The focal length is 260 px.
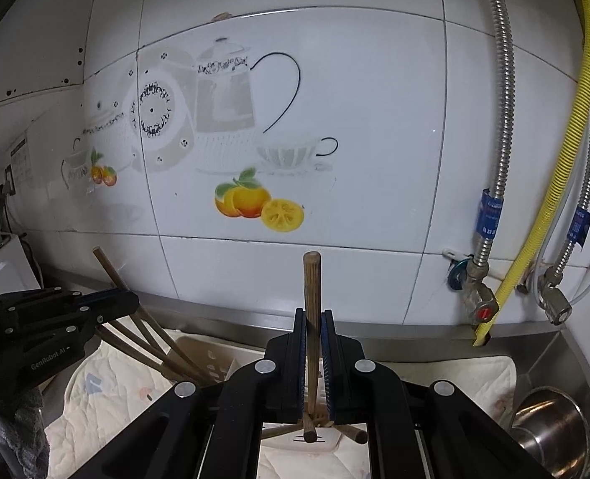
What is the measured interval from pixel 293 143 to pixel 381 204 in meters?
0.10

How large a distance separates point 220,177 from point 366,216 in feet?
0.52

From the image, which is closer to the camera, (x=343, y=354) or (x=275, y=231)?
(x=343, y=354)

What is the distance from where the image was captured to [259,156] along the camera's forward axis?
0.24 m

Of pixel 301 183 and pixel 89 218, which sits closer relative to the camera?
pixel 301 183

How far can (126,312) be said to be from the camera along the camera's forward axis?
0.16 meters

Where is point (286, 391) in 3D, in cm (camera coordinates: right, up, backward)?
(-0.3, -4.3, -6.3)

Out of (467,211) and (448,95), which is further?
(467,211)

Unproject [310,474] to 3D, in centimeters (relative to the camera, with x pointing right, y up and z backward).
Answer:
(1.4, -28.9, -21.8)

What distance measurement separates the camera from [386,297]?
294 mm

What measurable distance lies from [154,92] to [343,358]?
12.24 inches

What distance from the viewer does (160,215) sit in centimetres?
30.2

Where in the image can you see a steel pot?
(549, 428)

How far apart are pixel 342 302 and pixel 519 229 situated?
0.791 feet

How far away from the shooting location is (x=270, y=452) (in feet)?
0.81

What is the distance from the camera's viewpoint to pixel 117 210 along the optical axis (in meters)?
0.31

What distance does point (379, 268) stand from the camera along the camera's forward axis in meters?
0.28

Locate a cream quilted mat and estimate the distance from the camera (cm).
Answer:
[114,390], 29.9 cm

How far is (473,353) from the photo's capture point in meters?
0.28
